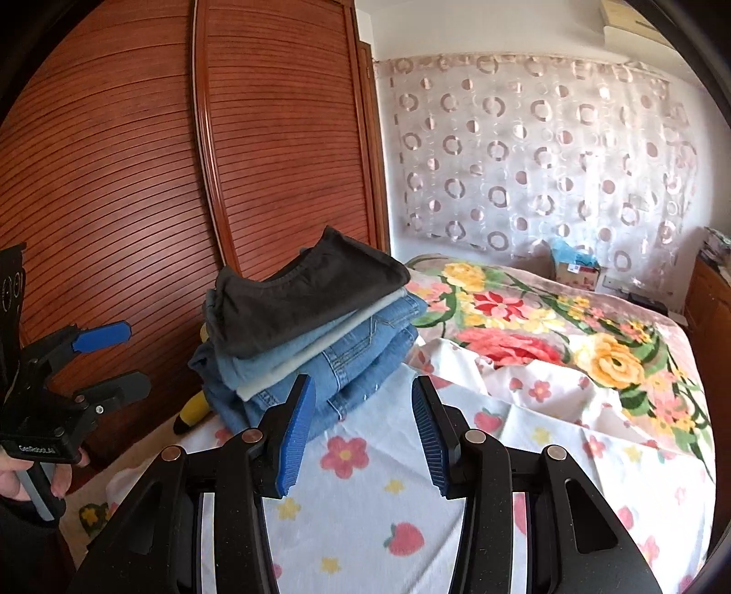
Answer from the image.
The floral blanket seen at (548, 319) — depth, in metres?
0.853 m.

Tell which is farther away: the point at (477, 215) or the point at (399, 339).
The point at (477, 215).

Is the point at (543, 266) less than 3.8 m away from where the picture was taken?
Yes.

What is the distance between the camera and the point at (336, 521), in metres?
0.213 m.

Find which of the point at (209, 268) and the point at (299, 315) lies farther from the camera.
The point at (209, 268).

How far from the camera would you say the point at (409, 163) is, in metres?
1.842 m.

